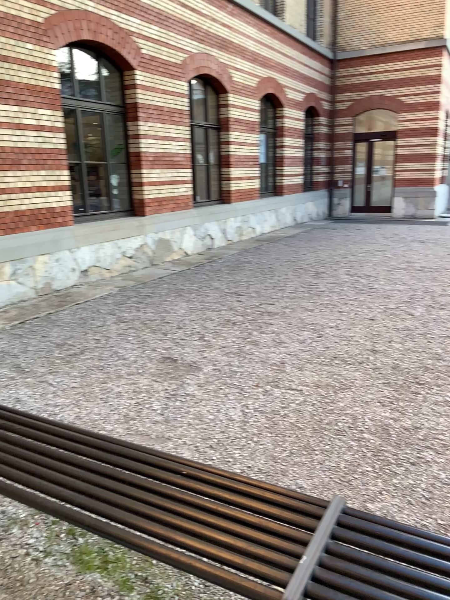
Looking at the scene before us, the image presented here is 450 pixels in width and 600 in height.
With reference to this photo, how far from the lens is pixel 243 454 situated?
9.75 ft

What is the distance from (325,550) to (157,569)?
883mm

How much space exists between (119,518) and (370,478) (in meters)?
1.55

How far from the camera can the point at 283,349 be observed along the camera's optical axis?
4668 millimetres

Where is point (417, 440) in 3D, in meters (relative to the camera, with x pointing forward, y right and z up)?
(3.05, 1.18, -0.90)

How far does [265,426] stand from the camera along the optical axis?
3295mm

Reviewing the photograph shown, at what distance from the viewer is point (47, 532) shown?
235 centimetres

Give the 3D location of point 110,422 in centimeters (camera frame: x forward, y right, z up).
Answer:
(340, -78, -88)

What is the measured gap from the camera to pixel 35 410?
356 centimetres

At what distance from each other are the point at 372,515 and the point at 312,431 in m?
1.51

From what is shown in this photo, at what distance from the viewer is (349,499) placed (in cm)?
254

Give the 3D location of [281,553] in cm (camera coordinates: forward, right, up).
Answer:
(155, 18, -81)

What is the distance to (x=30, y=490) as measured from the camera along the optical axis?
6.24ft

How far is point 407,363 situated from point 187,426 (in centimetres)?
203

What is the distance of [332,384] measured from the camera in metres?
3.90

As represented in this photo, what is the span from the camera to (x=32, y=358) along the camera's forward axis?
14.9ft

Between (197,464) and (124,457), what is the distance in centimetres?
32
